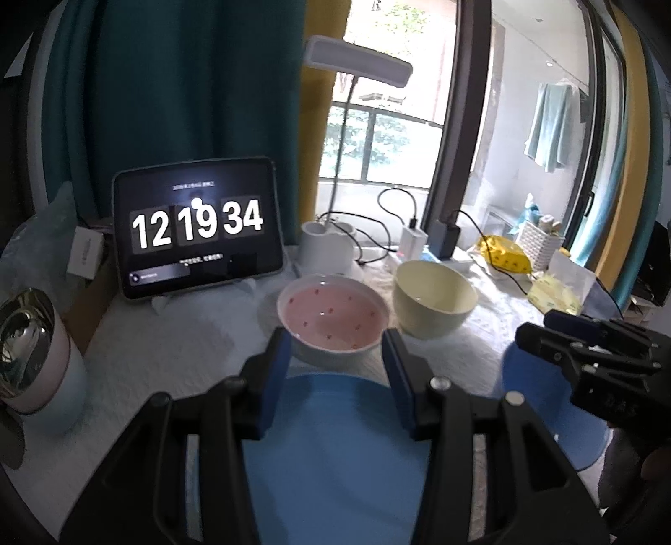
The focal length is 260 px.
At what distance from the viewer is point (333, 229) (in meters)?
0.40

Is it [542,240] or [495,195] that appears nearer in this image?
[542,240]

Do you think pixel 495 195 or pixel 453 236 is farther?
pixel 495 195

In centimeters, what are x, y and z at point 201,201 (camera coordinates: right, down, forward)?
(-18.2, -9.5, 31.1)

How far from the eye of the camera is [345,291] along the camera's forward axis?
0.31m

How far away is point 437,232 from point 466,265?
3.95 inches

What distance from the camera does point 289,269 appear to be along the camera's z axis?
1.337 feet

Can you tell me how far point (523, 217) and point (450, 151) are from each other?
0.26m

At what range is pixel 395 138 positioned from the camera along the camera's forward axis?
187.8 centimetres

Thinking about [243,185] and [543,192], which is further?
[543,192]

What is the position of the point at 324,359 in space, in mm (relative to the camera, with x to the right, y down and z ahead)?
(-9, 82, 229)

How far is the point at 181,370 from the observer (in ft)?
0.72

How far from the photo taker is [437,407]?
0.07 metres

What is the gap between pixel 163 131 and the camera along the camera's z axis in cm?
26.9

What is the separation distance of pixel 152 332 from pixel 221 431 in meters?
0.27

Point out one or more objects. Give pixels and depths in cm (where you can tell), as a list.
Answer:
- tablet clock (196, 234): 31.1 cm
- light blue plate (336, 452): 17.6 cm
- pink speckled bowl (330, 315): 31.8 cm
- cream bowl (433, 294): 36.5 cm
- metal-lidded cup (33, 356)

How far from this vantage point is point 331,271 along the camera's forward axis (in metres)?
0.40

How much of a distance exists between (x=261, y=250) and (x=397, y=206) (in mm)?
1827
